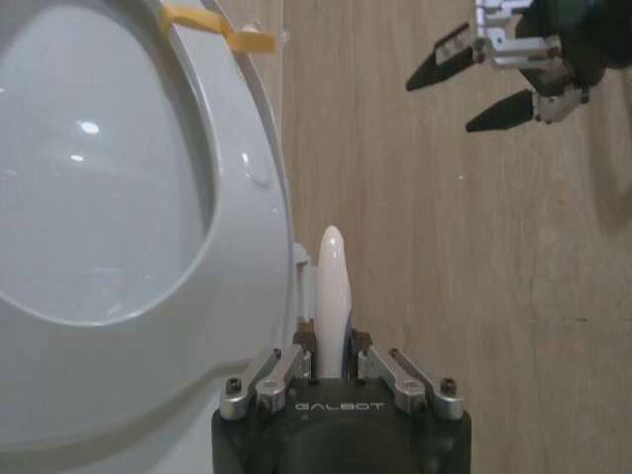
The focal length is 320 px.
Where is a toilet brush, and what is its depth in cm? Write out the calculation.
Position in the image: (333, 296)
Endpoints: (315, 301), (351, 302)
Span in pixels = sqrt((351 - 315)^2 + (302 - 301)^2) = 36 px
Actual span: about 2.0 cm
Distance from the camera = focal length * actual span / span in pixels = 320 * 2.0 / 36 = 17.8 cm
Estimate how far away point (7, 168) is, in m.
0.256
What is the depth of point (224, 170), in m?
0.327
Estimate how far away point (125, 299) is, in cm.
29.0
